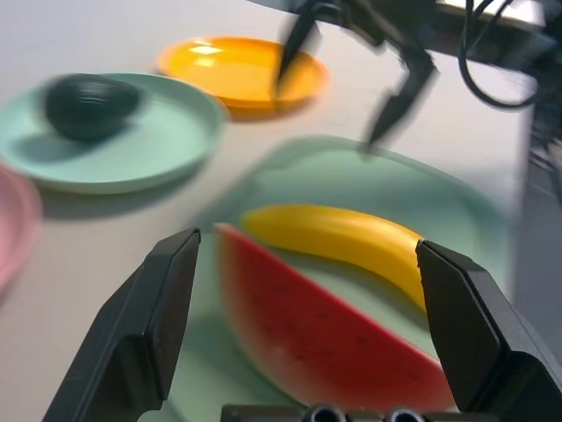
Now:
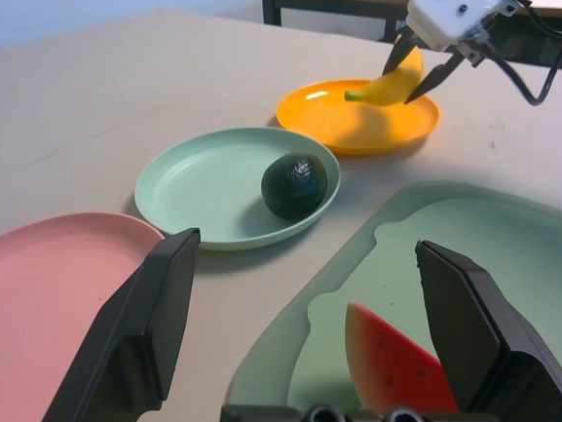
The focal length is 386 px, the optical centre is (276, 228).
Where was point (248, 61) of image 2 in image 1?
[137, 7]
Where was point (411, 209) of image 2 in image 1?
[292, 158]
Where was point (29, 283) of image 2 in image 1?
out of view
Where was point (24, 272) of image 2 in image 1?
out of view
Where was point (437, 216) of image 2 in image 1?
[315, 166]
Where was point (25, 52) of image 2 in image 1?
out of view
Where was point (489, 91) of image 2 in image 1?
[371, 59]
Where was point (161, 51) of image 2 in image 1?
out of view
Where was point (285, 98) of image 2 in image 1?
[174, 47]
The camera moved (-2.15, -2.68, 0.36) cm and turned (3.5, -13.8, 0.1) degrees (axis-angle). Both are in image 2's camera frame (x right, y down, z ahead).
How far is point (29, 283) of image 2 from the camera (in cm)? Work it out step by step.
Same point in image 1: out of view, so can't triangulate
Estimated depth ≈ 31.6 cm
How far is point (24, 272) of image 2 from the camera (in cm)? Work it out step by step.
Same point in image 1: out of view, so can't triangulate
Estimated depth ≈ 32.3 cm
